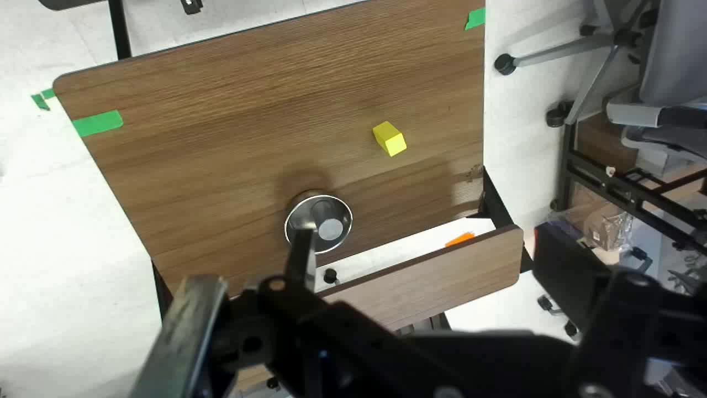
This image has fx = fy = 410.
Depth of the bowl near (291, 216) from the viewer? 0.712 meters
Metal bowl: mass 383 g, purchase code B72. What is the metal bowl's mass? The metal bowl's mass is 383 g.
How far off is pixel (532, 221) from whoever took this picture? 2.098 meters
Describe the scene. A wood-grain desk stands on a pale floor with its drawer pulled open, seen from above. A few small items rest on and in it, and strips of green tape mark its corners. Black robot parts fill the bottom of the view, and office chair bases and a dark metal frame are on the right.
If you measured from the camera, how much farther would pixel (505, 155) be than pixel (357, 369)? 1.729 meters
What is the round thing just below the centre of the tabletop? A shiny metal bowl
Which has more distance from the camera: pixel (586, 104) or pixel (126, 199)? Pixel (586, 104)
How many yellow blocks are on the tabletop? There is one yellow block.
